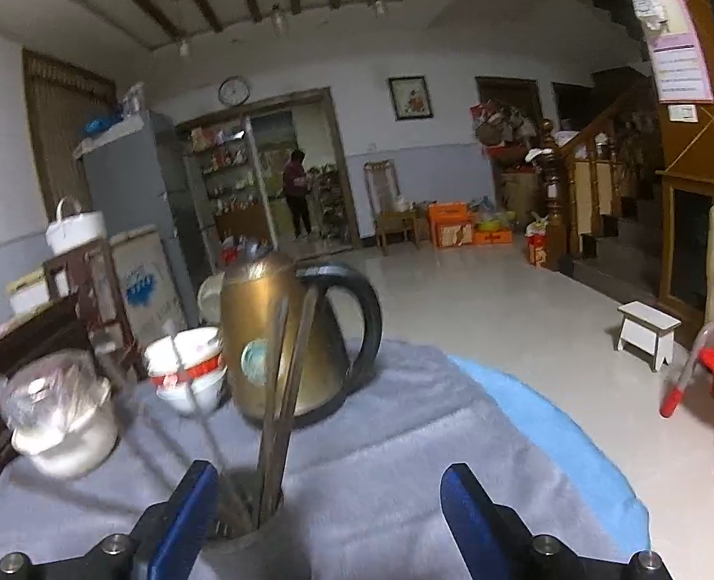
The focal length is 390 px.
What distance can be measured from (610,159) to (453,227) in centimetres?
193.0

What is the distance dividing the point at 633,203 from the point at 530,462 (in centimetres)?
337.2

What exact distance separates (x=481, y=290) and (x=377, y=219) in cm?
210.3

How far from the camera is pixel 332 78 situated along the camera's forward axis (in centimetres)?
415.1

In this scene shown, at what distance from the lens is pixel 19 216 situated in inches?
63.38

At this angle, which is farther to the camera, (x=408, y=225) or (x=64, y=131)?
(x=408, y=225)

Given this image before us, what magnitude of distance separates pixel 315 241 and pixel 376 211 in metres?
0.905

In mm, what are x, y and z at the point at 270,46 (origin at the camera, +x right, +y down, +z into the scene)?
(-916, -2951, 3860)

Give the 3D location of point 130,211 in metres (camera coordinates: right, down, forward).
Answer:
(-1.670, -0.664, 2.526)

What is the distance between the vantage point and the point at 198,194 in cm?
350.3

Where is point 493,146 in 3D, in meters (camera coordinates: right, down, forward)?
(1.774, -1.923, 4.606)

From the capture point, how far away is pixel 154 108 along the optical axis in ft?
12.635

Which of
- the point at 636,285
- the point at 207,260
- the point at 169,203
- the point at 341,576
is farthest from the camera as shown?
the point at 207,260

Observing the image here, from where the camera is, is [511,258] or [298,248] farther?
[298,248]

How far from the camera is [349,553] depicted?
273 millimetres

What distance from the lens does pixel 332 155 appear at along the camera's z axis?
4.679m

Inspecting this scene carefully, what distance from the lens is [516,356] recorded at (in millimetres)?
1753

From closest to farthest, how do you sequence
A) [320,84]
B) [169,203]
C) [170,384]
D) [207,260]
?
1. [170,384]
2. [169,203]
3. [207,260]
4. [320,84]

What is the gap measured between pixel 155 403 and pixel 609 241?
2.995m

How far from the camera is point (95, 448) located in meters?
0.410

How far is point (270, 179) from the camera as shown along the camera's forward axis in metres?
4.691

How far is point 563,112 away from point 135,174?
5281mm

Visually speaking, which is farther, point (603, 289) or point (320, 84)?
point (320, 84)
